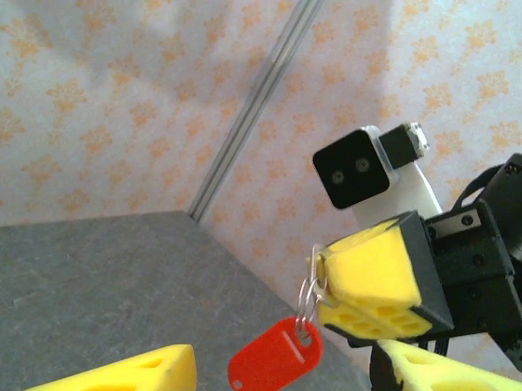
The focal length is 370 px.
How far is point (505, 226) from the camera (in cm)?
23.8
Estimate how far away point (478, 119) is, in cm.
68.5
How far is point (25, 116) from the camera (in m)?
0.501
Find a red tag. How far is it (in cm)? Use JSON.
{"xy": [276, 358], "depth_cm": 13.8}
